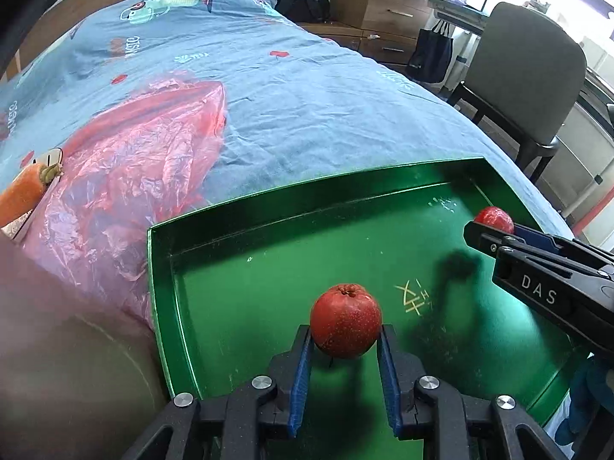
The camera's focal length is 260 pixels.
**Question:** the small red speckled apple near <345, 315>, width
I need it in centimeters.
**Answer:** 3.1 centimeters.

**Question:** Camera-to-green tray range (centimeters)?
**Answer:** 15.9 centimeters.

